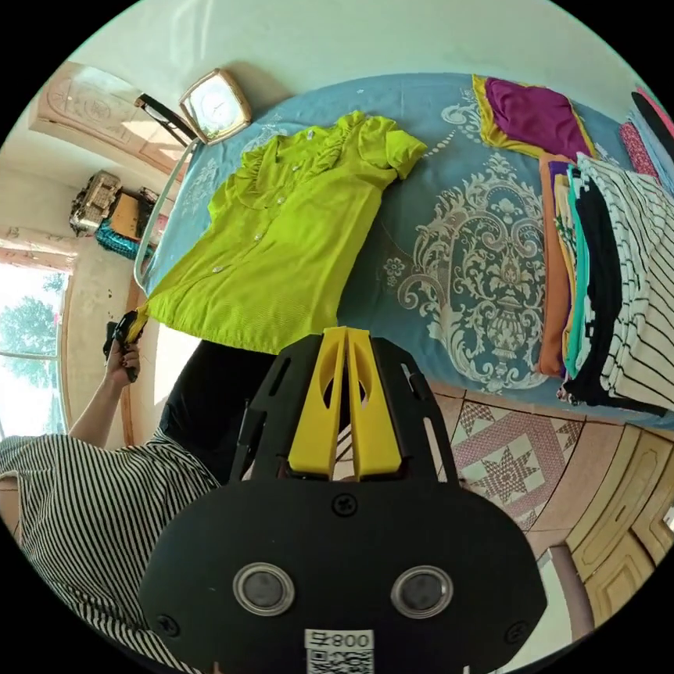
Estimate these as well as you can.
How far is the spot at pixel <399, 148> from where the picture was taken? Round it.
0.32 m from the camera.
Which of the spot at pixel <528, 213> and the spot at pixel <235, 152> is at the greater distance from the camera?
The more distant is the spot at pixel <235, 152>.
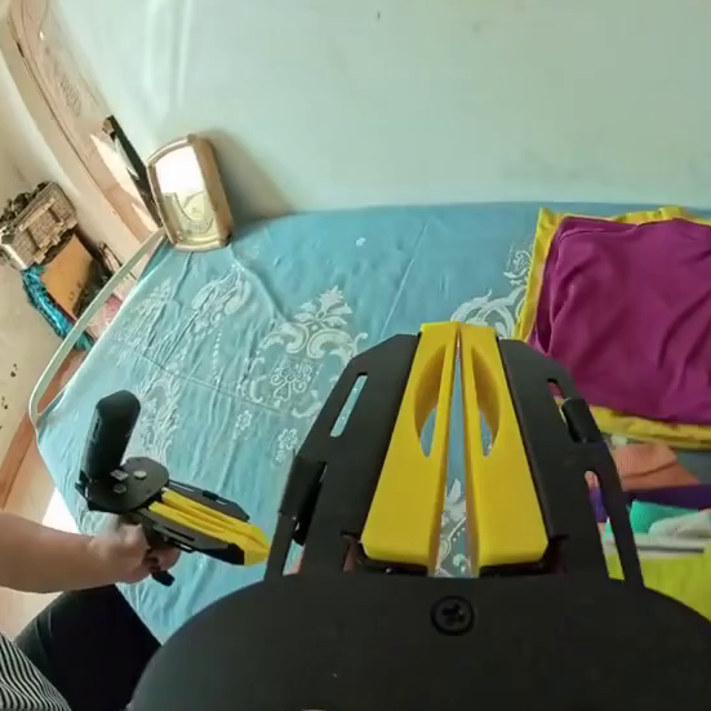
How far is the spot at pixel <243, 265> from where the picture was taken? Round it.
0.84 m from the camera.
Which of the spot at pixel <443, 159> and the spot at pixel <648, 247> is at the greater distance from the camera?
The more distant is the spot at pixel <443, 159>.
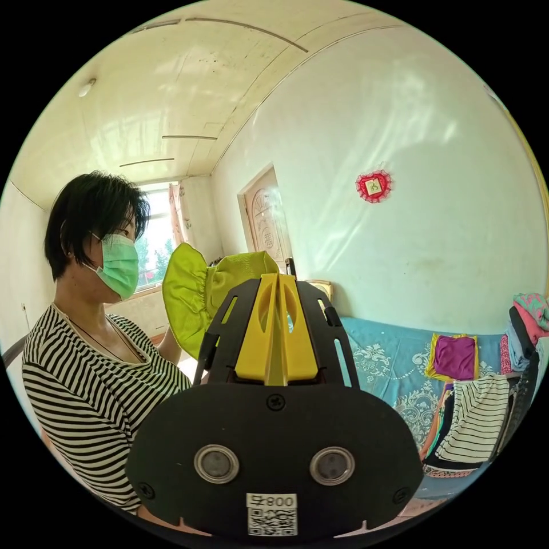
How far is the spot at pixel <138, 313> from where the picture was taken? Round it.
2.19 m from the camera.
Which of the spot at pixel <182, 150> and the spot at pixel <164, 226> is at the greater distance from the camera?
The more distant is the spot at pixel <164, 226>.
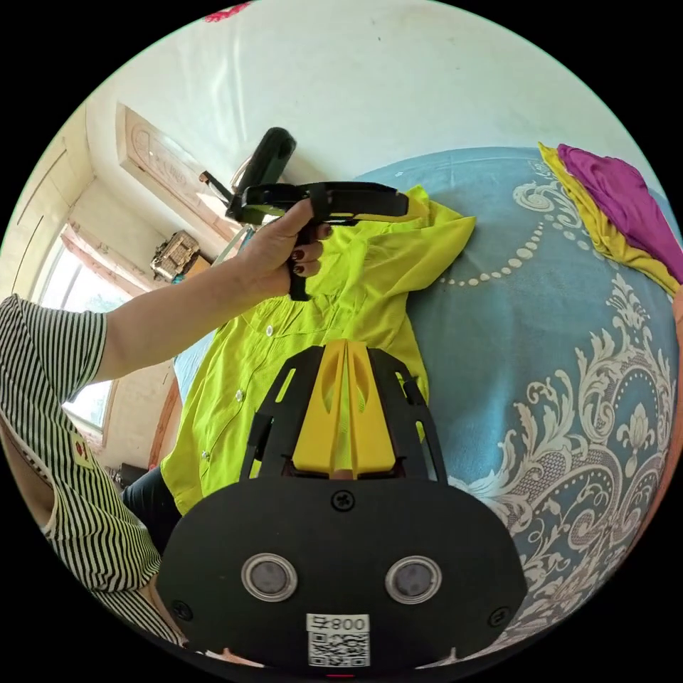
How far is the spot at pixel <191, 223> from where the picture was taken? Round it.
1.26 m from the camera.
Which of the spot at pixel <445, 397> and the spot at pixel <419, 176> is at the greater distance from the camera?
The more distant is the spot at pixel <419, 176>.
